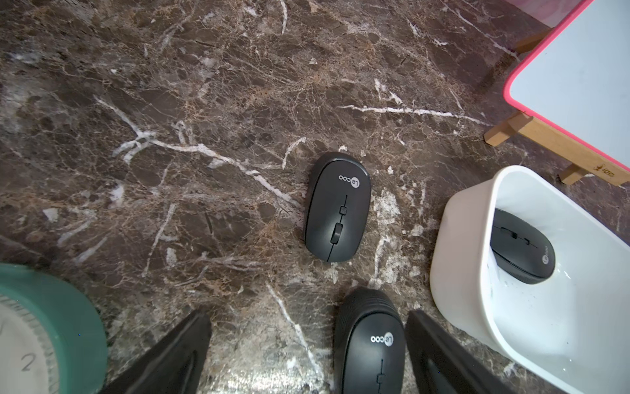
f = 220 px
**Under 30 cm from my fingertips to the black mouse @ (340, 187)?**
yes

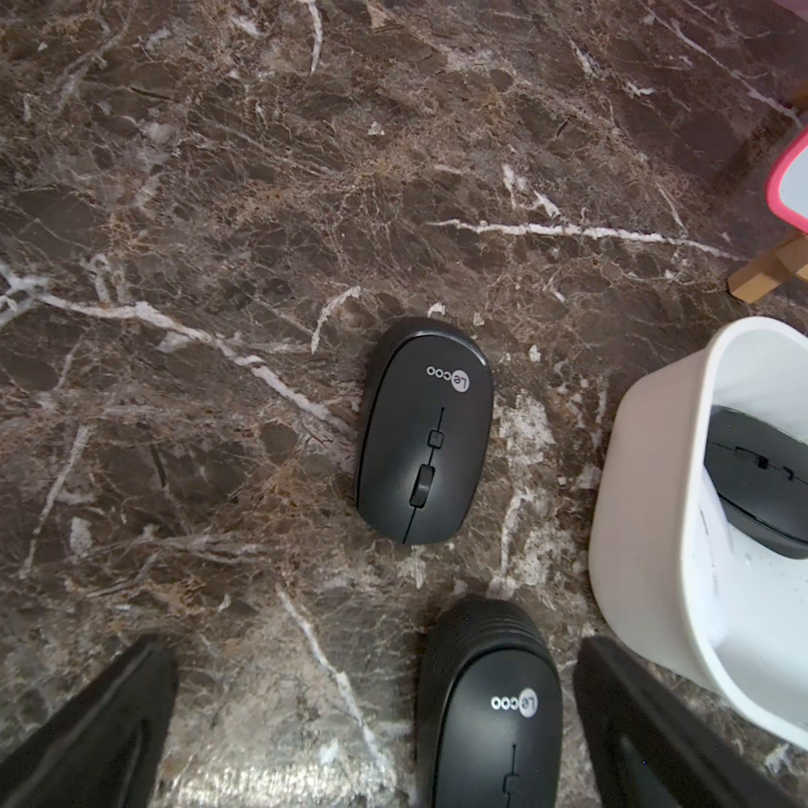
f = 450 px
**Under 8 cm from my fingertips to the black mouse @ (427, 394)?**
no

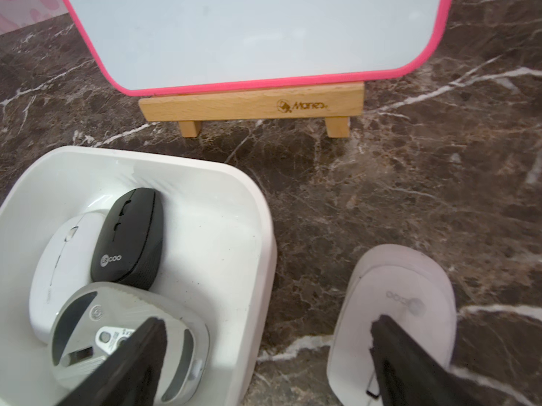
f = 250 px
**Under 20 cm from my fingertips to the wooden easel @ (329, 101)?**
yes

